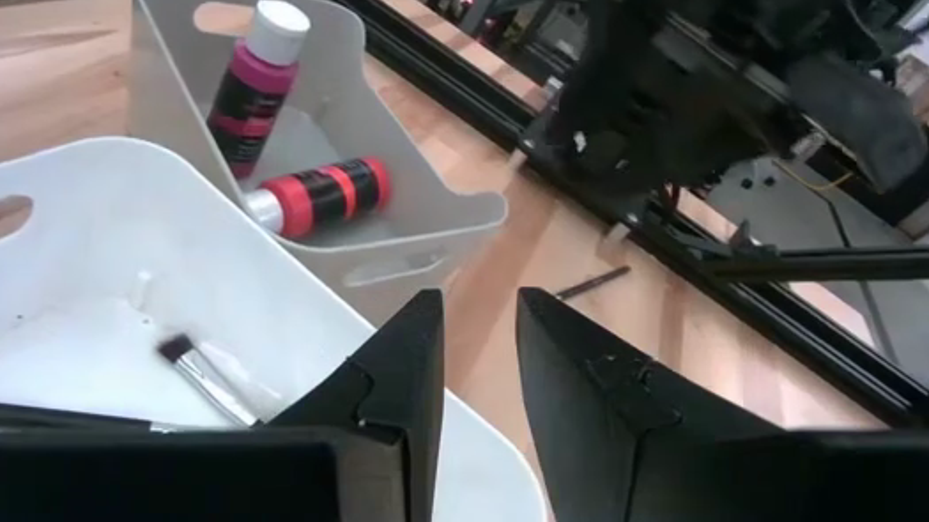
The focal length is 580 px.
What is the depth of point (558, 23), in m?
2.93
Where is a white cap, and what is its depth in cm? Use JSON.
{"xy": [280, 23], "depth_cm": 27.2}
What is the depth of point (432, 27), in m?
0.64
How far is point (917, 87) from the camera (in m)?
3.49
